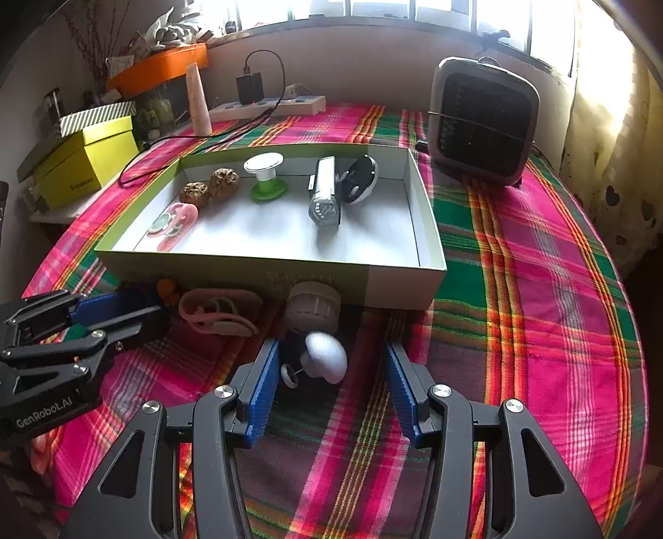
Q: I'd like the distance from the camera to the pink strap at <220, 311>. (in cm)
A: 12.7
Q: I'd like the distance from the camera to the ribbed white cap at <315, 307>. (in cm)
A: 11.5
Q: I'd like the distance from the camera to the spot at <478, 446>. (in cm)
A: 8.8
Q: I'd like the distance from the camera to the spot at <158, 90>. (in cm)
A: 36.1
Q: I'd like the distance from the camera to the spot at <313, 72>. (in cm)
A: 44.6
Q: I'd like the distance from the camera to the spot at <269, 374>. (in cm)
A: 9.4
